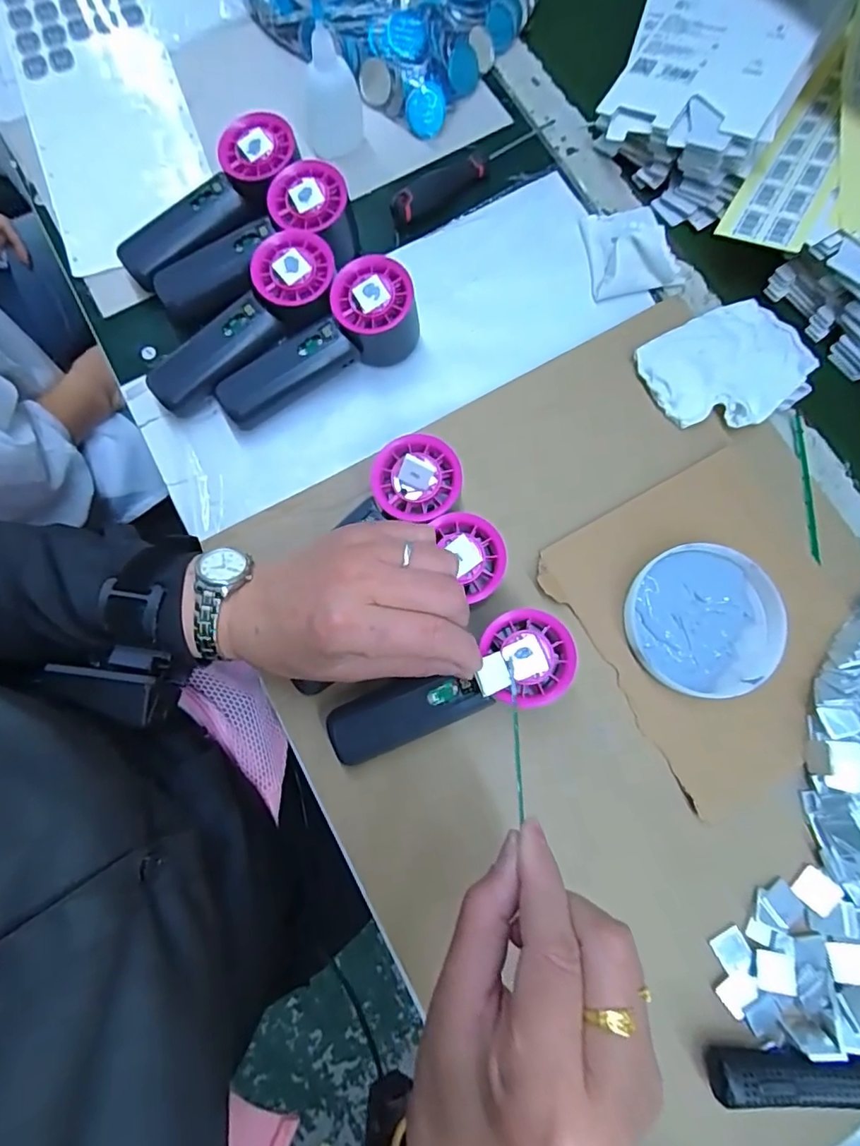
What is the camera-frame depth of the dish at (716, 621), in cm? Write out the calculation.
Edges: (623, 623), (788, 624)
Actual span parallel to the image plane: about 11.2 cm
Span in the image = sqrt((788 - 623)^2 + (624 - 623)^2) = 165 px
Focal length: about 540 px
Depth = focal length * actual span / span in the image = 540 * 11.2 / 165 = 36.7 cm
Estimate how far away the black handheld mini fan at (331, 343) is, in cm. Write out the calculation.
Edges: (238, 428), (407, 270)
Actual span parallel to the image plane: about 16.6 cm
Span in the image = sqrt((407 - 238)^2 + (428 - 270)^2) = 231 px
Depth = focal length * actual span / span in the image = 540 * 16.6 / 231 = 38.8 cm
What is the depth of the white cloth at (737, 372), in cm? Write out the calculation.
Edges: (658, 407), (798, 333)
Actual span parallel to the image plane: about 11.9 cm
Span in the image = sqrt((798 - 658)^2 + (407 - 333)^2) = 158 px
Depth = focal length * actual span / span in the image = 540 * 11.9 / 158 = 40.7 cm
